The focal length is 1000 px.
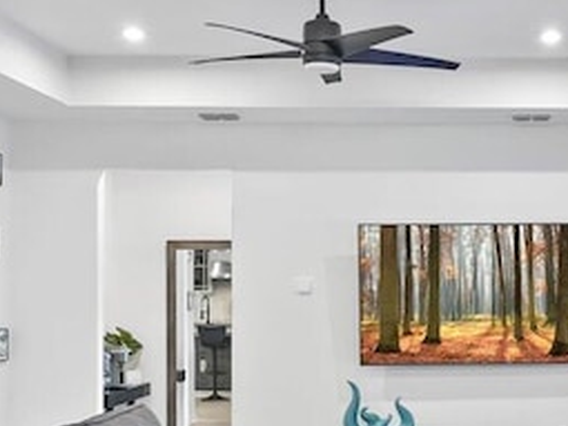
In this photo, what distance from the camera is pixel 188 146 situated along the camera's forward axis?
6.88 m

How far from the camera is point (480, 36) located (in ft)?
18.1

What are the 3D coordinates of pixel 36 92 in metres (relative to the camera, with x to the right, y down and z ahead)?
(-1.37, -0.66, 6.00)

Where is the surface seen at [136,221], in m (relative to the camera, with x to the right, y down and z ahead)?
(-1.30, 0.09, 9.37)

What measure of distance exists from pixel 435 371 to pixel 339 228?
114 centimetres

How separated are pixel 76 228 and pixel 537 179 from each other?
3083mm

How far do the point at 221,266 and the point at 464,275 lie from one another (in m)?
3.71

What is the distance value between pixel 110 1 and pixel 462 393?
3.25m

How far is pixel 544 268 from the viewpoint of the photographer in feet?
20.8

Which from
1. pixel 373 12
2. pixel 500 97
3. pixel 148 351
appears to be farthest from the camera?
pixel 148 351

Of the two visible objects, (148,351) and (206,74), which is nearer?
(206,74)

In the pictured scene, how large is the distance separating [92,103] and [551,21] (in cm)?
284

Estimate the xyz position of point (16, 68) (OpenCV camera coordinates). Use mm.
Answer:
(-1395, -757, 5694)

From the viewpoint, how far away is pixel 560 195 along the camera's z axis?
6.48 m

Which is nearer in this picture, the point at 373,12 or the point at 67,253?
the point at 373,12

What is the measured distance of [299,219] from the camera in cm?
674

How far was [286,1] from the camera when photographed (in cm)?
500

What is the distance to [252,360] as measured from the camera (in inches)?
264

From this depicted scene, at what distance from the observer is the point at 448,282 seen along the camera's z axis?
6448 mm

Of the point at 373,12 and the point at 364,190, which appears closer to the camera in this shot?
the point at 373,12

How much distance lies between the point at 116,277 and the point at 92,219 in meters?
2.48

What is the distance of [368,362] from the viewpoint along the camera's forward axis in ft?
21.4

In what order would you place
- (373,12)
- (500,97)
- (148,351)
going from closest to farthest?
(373,12) < (500,97) < (148,351)
